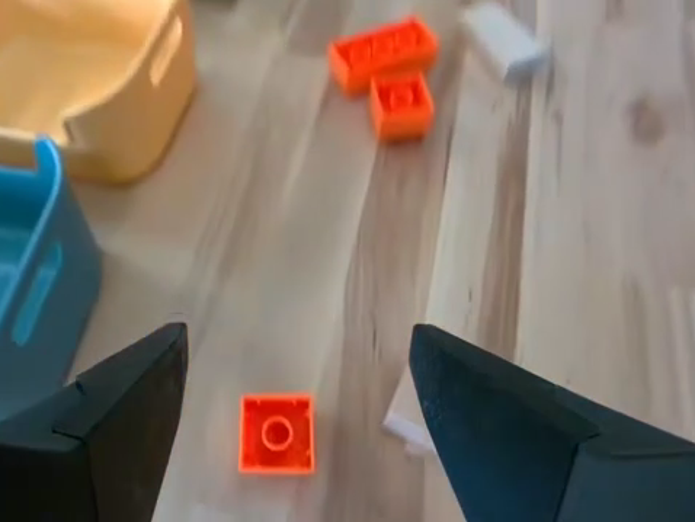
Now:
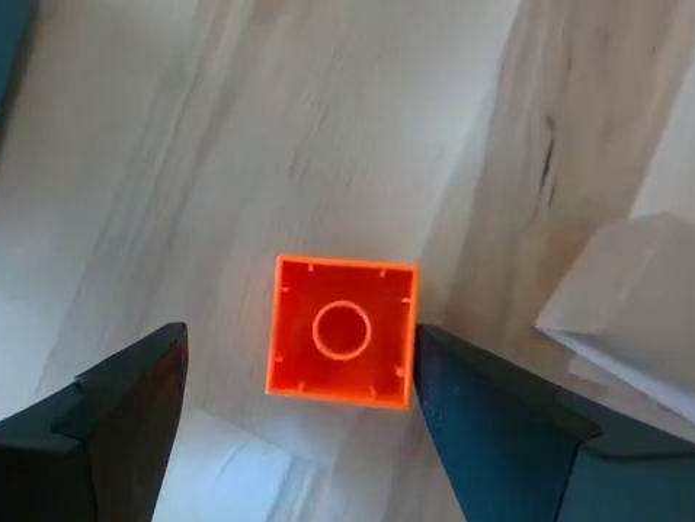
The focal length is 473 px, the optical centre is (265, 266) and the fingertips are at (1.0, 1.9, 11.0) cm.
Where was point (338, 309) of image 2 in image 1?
[274, 422]
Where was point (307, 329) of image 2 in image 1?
[259, 434]
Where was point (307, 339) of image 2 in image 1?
[259, 440]
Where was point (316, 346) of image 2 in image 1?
[264, 443]
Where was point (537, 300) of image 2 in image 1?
[381, 410]
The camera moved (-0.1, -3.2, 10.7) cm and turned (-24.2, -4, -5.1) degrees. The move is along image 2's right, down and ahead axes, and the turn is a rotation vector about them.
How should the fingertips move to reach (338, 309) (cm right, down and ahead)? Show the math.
Match in image 1: (274, 422)
Lens distortion: small
Without the rotation = (274, 422) rotated by (24.2, 4, 5.1) degrees = (302, 219)
Disparity in y = 219 - 309 = -90 px
Pixels from centre = 219 - 266 = -47 px
Depth = (focal length * move down - pixels from centre * move ahead) / disparity = (473 * (-3.2) - (-47) * 10.7) / (-90) = (-1513.6 - (-502.9)) / (-90) = -1010.7 / (-90) = 11.2 cm
Right of the camera = (x - centre x) * depth / focal length = (338 - 265) * 11.2 / 473 = 1.7 cm
Down from the camera = (y - centre y) * depth / focal length = (309 - 266) * 11.2 / 473 = 1.0 cm
From the fingertips = (right, down, depth) - fingertips = (1.7, 1.0, 11.2) - (1.0, 1.9, 11.0) = (0.7, -0.9, 0.2) cm
Between the fingers? maybe
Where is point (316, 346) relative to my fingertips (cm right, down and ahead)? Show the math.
Match in image 1: (264, 443)
Lens distortion: small
Without the rotation = (264, 443) rotated by (24.2, 4, 5.1) degrees = (290, 237)
Disparity in y = 237 - 346 = -109 px
Pixels from centre = 237 - 266 = -29 px
Depth = (focal length * move down - pixels from centre * move ahead) / disparity = (473 * (-3.2) - (-29) * 10.7) / (-109) = (-1513.6 - (-310.3)) / (-109) = -1203.3 / (-109) = 11.0 cm
Right of the camera = (x - centre x) * depth / focal length = (316 - 265) * 11.0 / 473 = 1.2 cm
Down from the camera = (y - centre y) * depth / focal length = (346 - 266) * 11.0 / 473 = 1.9 cm
From the fingertips = (right, down, depth) - fingertips = (1.2, 1.9, 11.0) - (1.0, 1.9, 11.0) = (0.2, 0.0, 0.0) cm
Between the fingers? yes
